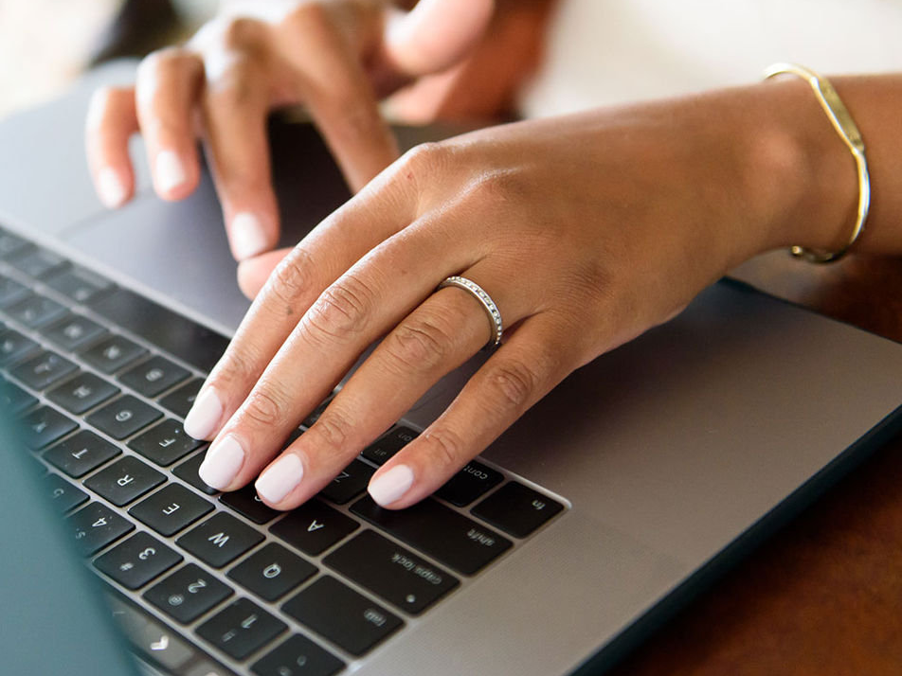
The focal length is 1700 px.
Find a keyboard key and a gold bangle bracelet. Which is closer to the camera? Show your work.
Keyboard key: at (438, 533), depth ≈ 42.3 cm
Gold bangle bracelet: at (848, 139), depth ≈ 51.6 cm
Comparison: 42.3 < 51.6
Answer: keyboard key
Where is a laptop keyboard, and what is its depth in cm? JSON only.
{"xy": [181, 530], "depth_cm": 43.3}
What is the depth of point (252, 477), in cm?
44.6
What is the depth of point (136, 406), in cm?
48.5
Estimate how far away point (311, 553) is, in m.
0.420
